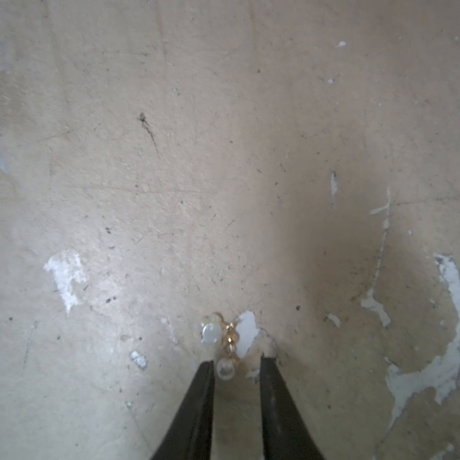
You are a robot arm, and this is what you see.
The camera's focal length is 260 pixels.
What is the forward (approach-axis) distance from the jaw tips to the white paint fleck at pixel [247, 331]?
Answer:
1.6 cm.
